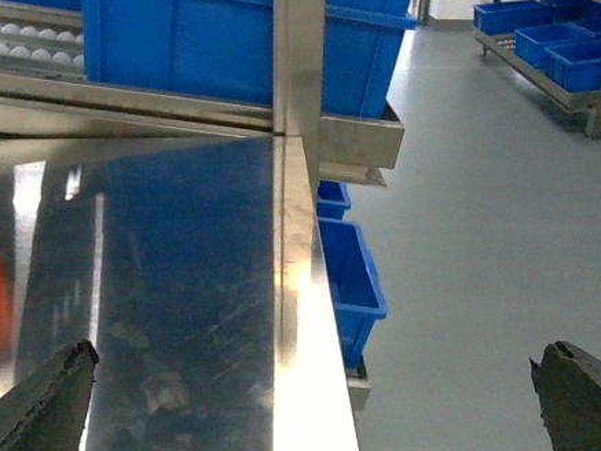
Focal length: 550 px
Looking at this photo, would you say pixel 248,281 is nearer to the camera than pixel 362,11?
Yes.
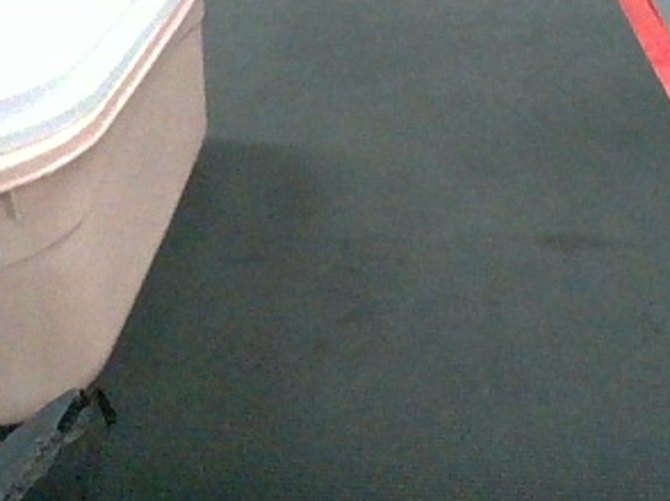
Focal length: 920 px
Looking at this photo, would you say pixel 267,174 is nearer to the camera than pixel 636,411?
No.
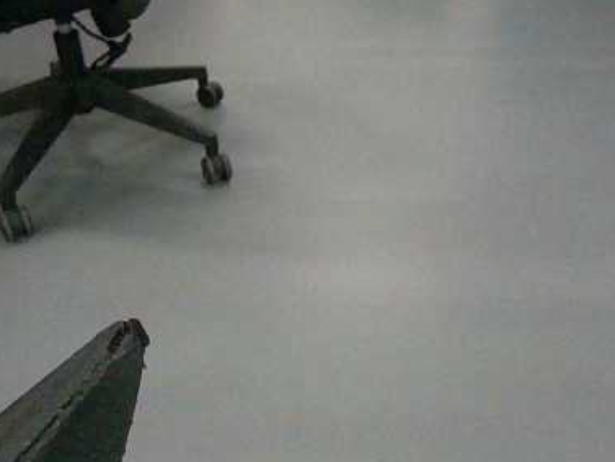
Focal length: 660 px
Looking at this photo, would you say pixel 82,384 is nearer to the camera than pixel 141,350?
Yes.
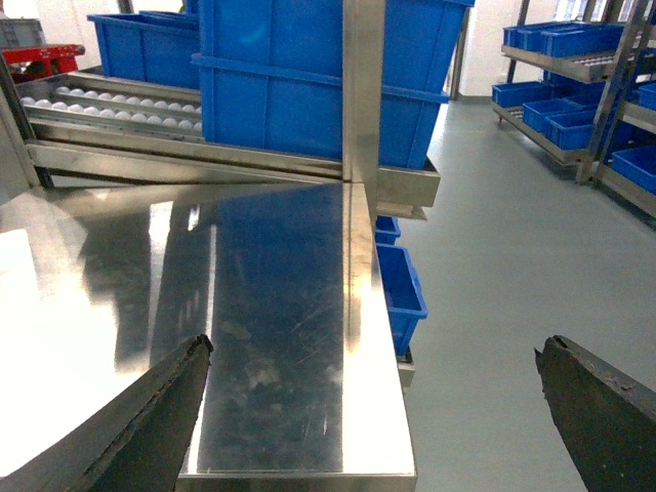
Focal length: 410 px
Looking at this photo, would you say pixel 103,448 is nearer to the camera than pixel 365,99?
Yes.
